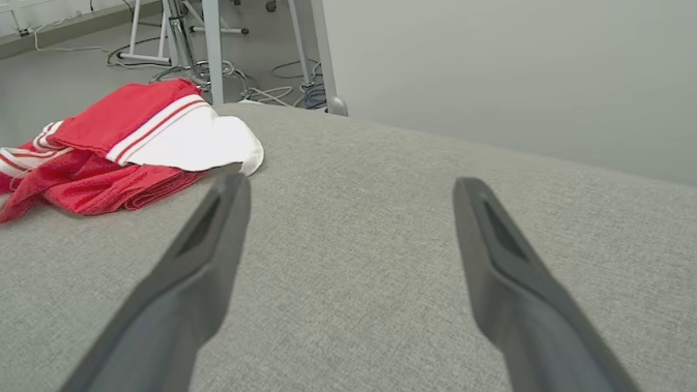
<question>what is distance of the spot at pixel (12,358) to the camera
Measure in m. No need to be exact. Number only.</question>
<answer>0.31</answer>
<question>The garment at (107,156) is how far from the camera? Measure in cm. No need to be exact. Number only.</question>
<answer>42</answer>
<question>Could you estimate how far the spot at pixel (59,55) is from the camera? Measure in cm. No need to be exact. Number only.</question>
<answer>263</answer>
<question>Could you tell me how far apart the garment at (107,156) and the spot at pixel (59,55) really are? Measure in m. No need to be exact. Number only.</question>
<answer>2.70</answer>
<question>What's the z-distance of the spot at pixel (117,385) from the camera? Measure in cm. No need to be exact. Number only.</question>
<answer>7</answer>
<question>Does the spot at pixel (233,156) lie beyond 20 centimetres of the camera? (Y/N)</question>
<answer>Y</answer>
